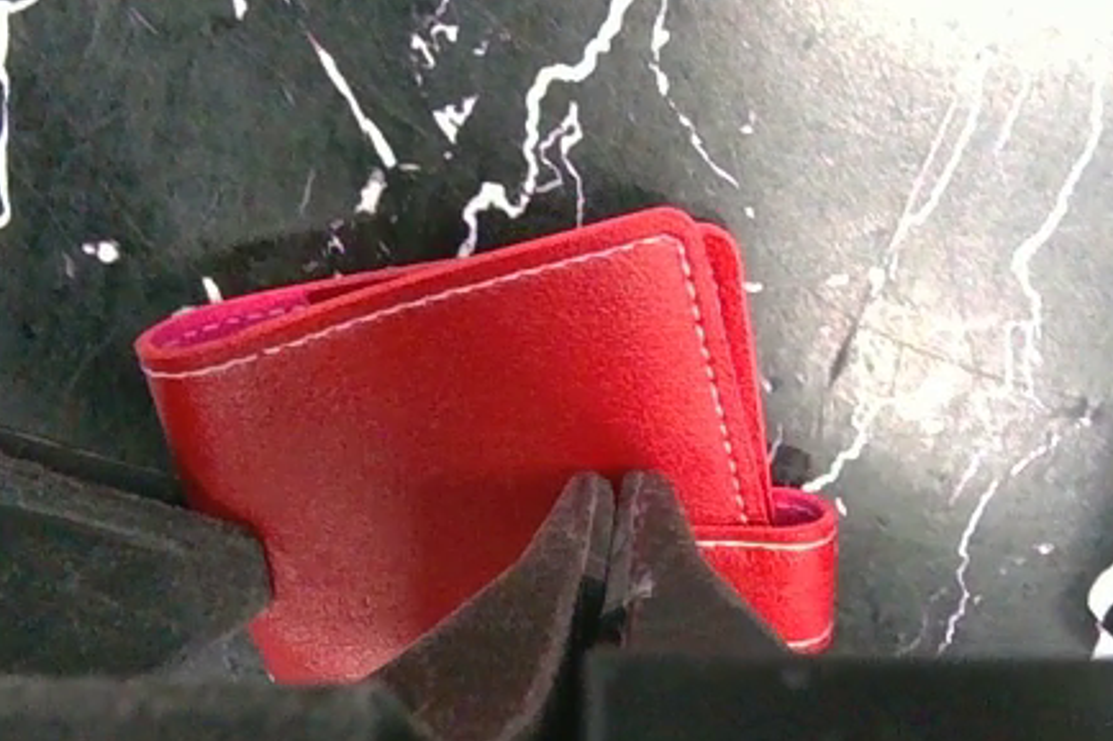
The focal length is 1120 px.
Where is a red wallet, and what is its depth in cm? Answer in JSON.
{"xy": [391, 406], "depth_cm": 14.3}
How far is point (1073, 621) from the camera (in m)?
0.18
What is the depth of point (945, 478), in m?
0.17
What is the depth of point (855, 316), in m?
0.16
